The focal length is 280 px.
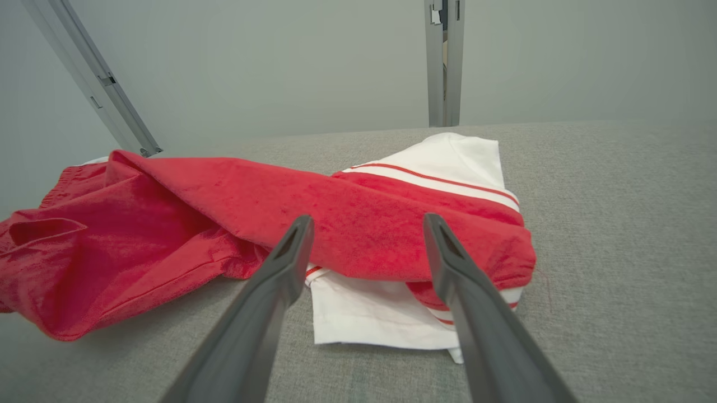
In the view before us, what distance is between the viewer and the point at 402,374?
0.155 meters

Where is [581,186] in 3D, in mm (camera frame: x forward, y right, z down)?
(245, 200, -13)

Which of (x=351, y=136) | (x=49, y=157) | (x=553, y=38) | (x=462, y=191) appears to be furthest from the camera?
(x=49, y=157)

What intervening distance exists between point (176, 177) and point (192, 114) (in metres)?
0.796

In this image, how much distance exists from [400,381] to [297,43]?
0.722 metres

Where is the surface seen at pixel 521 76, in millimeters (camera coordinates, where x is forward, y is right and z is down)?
(590, 353, -270)

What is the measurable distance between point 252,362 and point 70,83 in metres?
1.062

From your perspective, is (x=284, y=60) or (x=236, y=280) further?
(x=284, y=60)

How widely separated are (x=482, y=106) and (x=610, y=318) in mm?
591

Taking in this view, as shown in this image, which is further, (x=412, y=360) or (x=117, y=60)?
(x=117, y=60)

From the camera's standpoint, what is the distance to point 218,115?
84.5cm

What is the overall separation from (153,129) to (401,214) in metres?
1.108

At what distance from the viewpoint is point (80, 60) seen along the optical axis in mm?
732

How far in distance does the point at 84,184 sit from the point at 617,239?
0.567 m

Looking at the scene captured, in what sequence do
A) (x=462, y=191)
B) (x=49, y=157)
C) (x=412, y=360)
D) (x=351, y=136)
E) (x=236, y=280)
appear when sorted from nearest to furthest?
(x=412, y=360) < (x=462, y=191) < (x=236, y=280) < (x=351, y=136) < (x=49, y=157)

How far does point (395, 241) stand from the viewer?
0.171 meters

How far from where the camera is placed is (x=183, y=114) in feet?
2.874

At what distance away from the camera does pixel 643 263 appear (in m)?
0.177

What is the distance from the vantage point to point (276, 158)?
0.400 m

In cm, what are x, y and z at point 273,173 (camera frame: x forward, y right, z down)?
(21.7, -6.7, -2.1)

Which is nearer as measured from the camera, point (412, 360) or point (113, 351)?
point (412, 360)

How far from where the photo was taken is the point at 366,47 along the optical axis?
2.071 feet

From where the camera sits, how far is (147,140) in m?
0.947
